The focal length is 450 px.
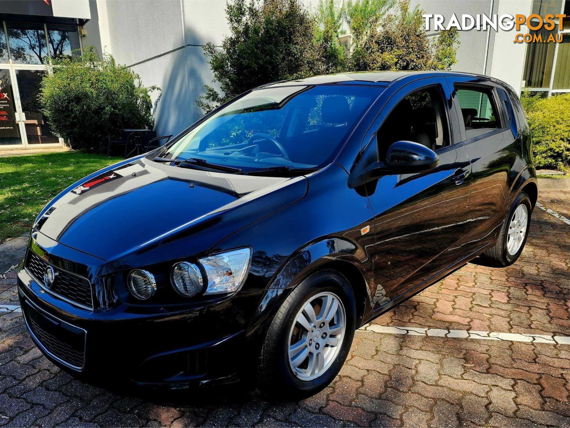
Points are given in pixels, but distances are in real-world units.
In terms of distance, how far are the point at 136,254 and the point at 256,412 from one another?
114cm

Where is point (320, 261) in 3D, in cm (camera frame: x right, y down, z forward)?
(19, 25, 240)

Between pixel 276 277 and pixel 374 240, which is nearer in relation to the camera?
pixel 276 277

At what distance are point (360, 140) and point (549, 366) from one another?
6.49 ft

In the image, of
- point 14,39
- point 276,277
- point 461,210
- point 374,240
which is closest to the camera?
point 276,277

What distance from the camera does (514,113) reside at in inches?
171

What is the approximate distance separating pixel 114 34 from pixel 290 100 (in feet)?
46.3

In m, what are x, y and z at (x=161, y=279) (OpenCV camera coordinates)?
(-0.58, 0.31, 2.11)

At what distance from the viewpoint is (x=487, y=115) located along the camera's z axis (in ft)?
13.4

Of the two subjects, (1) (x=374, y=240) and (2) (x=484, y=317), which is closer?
(1) (x=374, y=240)

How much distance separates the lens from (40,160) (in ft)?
38.3

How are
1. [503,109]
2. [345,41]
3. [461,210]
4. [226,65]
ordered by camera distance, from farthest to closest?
[345,41] > [226,65] > [503,109] > [461,210]

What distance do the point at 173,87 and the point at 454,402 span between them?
1130 cm

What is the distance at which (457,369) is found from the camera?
9.76ft

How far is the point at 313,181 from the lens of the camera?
2563 millimetres

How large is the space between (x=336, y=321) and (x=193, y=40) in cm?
1011

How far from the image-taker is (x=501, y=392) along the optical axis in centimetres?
274

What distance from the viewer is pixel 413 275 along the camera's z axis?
10.4 ft

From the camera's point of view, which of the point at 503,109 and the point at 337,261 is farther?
the point at 503,109

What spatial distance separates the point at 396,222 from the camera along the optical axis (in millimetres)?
2881

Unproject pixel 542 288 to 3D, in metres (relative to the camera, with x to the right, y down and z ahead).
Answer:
(2.40, 0.69, 4.22)

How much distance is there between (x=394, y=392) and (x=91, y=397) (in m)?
1.81

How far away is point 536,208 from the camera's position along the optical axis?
702cm
